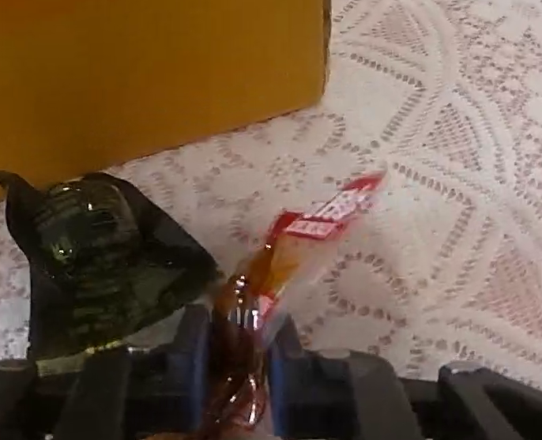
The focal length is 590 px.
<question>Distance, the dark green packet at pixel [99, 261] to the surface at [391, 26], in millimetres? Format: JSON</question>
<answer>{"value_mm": 174}</answer>
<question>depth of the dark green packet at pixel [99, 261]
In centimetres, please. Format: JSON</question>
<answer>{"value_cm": 16.9}</answer>
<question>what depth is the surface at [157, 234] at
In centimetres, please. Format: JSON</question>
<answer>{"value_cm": 18.3}</answer>
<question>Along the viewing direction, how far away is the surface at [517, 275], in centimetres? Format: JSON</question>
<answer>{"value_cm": 19.4}</answer>
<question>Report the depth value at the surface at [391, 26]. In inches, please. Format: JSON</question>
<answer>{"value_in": 10.3}</answer>
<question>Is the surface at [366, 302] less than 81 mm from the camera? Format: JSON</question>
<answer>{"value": false}</answer>
